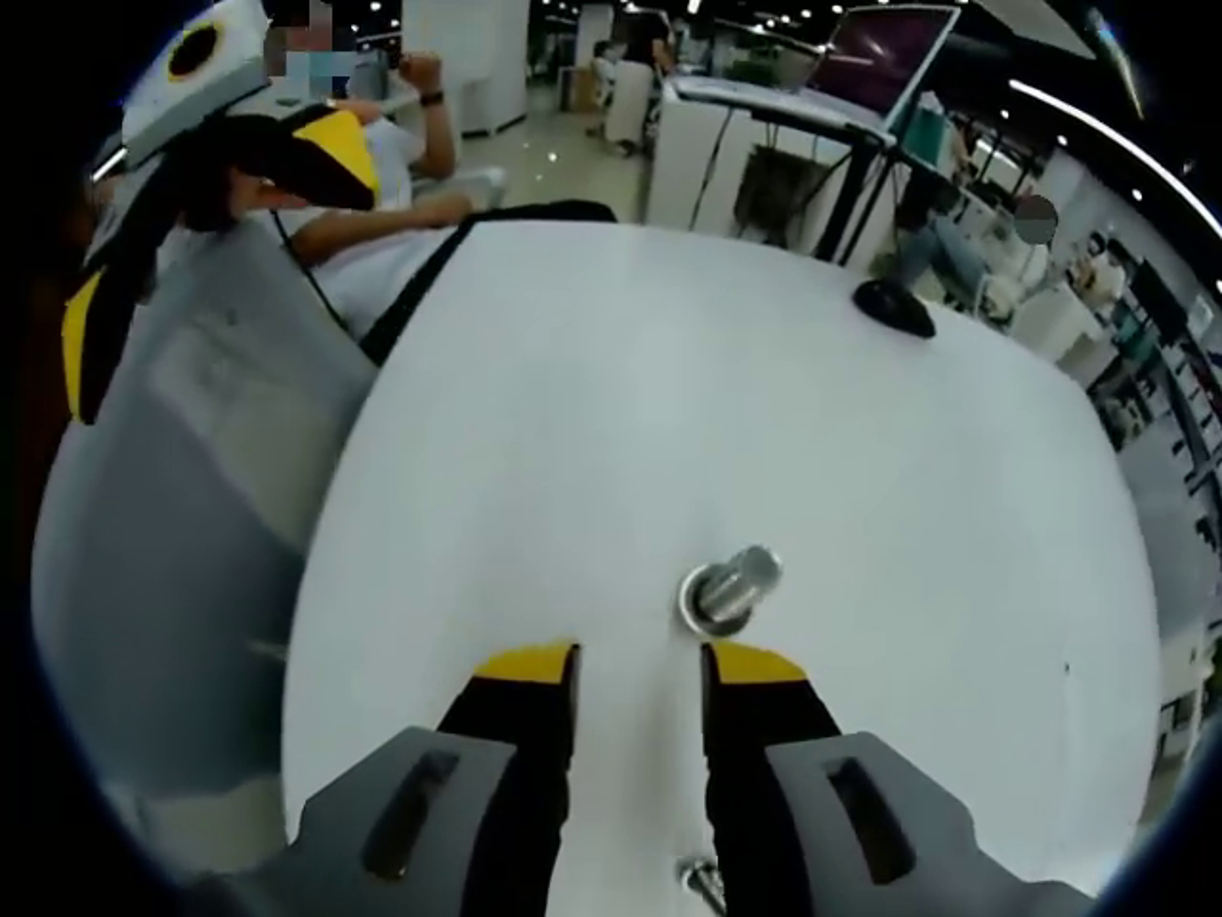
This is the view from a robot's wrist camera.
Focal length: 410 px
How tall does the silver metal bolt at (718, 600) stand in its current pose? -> 6.5 cm.
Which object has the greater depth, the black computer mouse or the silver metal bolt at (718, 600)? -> The black computer mouse.
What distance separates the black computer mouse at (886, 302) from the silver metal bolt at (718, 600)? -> 37.1 cm.
